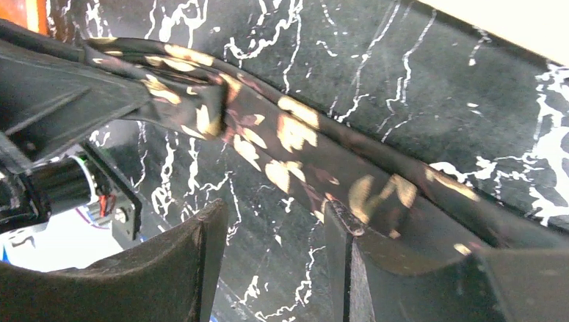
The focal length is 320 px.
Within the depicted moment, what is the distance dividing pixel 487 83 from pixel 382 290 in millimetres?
112

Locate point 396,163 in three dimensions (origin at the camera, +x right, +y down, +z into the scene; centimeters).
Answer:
(5.7, 0.1, 15.9)

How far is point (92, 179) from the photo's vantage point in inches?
15.24

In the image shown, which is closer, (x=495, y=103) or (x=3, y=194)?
(x=495, y=103)

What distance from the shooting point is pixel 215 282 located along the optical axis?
12.7cm

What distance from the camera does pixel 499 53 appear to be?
0.124 meters

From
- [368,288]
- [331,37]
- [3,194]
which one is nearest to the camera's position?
[368,288]

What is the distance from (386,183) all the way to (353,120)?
3.8cm

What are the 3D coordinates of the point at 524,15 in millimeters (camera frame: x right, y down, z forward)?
(87, -53, 114)

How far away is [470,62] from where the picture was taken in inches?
5.16

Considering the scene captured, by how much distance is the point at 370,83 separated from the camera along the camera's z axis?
0.524 ft

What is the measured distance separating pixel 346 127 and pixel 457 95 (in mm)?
56

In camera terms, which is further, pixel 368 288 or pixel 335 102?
pixel 335 102

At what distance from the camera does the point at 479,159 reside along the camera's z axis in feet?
0.456

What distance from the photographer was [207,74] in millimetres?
209

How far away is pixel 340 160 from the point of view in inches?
6.90

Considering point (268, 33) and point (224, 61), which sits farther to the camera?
point (224, 61)

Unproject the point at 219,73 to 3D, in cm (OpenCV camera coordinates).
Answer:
(-4.3, -5.8, 21.3)

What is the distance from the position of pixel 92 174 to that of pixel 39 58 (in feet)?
0.831

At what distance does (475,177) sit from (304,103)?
9.4 centimetres

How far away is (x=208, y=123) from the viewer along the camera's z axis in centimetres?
21.2

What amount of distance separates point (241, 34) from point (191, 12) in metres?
0.049

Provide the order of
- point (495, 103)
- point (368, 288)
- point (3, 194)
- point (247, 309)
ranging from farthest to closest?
point (3, 194) > point (247, 309) > point (495, 103) > point (368, 288)
